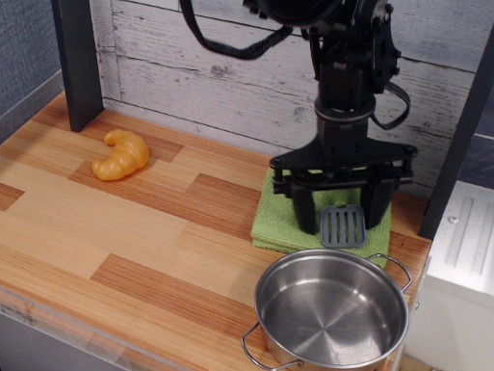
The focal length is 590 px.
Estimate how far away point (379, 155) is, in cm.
42.0
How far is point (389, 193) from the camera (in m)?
0.430
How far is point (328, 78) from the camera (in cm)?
37.8
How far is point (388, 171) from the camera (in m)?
0.427
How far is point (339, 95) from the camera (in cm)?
38.1
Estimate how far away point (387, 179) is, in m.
0.423
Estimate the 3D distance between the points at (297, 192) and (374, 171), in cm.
6.0
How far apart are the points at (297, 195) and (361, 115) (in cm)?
8.0
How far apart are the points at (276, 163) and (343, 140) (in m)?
0.051
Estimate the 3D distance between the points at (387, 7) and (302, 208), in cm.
15.6
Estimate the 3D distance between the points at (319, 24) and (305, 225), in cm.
18.1
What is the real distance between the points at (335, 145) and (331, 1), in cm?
14.2
